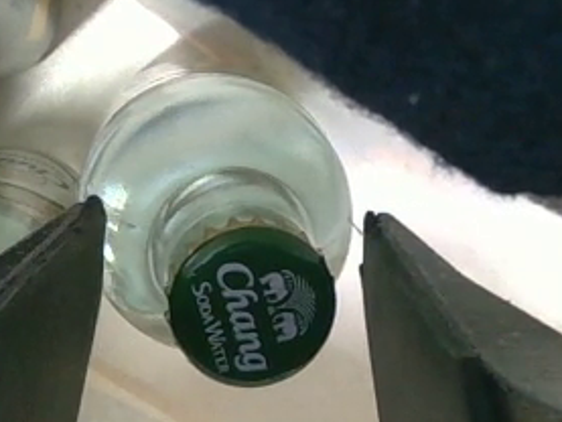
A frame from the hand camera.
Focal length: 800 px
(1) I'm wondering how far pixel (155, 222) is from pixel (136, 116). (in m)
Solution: 0.031
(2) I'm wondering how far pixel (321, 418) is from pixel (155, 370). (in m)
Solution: 0.068
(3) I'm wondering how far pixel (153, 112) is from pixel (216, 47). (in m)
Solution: 0.107
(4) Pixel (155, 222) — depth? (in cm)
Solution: 15.4
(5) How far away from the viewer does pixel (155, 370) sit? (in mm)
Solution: 302
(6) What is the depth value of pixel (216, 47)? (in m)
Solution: 0.272
